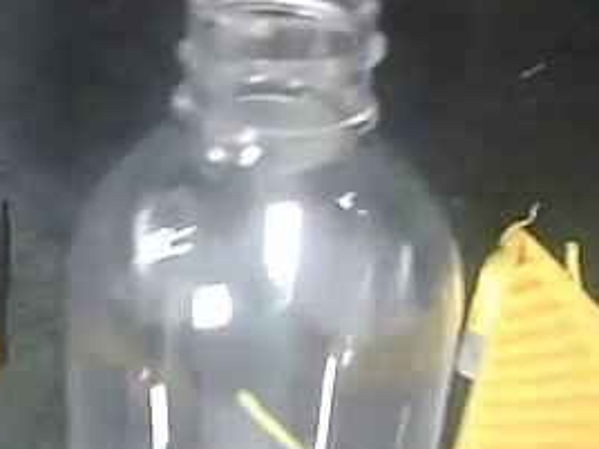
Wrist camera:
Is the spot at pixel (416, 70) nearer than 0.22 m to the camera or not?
Yes.
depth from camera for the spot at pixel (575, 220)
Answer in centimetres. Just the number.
13.1
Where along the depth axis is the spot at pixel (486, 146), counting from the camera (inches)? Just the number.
5.0
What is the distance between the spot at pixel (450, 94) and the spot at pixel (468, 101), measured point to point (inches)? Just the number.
0.1
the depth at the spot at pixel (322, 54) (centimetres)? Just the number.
11.1
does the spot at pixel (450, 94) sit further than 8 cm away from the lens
Yes.
